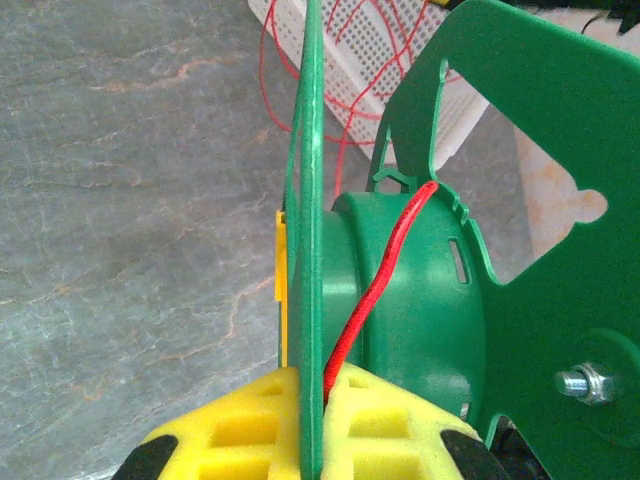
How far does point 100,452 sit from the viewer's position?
351 millimetres

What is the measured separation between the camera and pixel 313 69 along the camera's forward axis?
0.069 meters

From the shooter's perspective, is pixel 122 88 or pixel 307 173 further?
pixel 122 88

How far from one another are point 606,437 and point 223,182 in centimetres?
41.8

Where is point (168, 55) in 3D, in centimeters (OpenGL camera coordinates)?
(-16.5, 20.8, -43.8)

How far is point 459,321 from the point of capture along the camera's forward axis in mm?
127

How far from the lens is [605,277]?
8.2 centimetres

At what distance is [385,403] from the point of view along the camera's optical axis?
0.072 m

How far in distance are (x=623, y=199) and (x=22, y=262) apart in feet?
1.362

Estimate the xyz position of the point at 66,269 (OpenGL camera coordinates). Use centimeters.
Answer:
(-22.8, -2.6, -35.8)

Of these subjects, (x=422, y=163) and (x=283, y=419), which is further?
(x=422, y=163)

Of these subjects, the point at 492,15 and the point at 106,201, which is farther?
the point at 106,201

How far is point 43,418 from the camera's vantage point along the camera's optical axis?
1.095ft

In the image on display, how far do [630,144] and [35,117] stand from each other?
0.442 metres

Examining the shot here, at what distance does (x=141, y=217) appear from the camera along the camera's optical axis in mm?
399

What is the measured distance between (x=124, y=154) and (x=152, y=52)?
0.124 m

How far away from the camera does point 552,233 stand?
79.2cm
